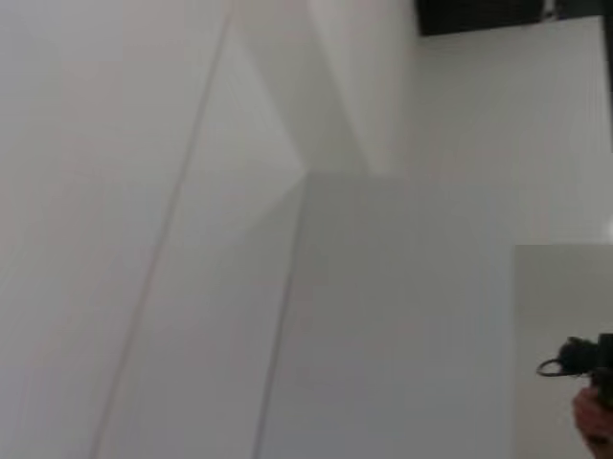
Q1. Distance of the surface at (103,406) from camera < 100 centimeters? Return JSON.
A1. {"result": true}

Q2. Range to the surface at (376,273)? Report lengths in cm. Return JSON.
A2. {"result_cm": 104.0}

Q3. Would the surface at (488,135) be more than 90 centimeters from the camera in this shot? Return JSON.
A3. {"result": true}

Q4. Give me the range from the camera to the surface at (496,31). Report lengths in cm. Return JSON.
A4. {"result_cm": 228.5}

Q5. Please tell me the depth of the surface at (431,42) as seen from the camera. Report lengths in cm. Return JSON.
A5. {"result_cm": 231.3}

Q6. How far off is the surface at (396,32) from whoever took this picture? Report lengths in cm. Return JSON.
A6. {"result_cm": 189.2}

